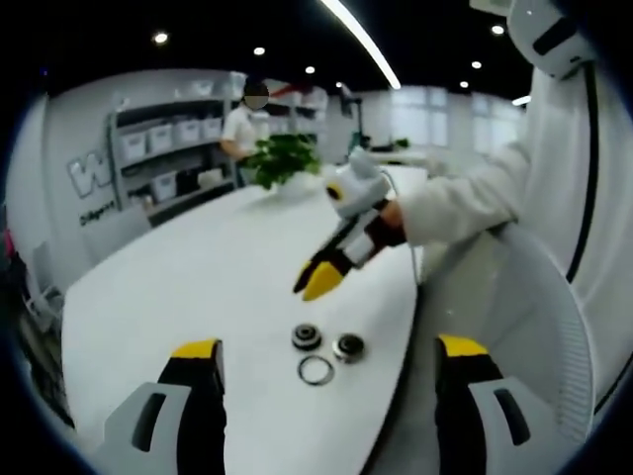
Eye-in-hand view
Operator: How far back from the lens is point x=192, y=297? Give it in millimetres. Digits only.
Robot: 384
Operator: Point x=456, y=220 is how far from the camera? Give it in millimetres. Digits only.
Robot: 263
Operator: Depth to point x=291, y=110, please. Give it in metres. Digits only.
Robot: 3.015
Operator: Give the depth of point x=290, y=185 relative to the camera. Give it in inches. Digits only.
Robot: 36.4
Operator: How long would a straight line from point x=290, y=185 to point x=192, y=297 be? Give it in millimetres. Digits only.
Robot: 674
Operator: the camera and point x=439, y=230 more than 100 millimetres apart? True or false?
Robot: True.
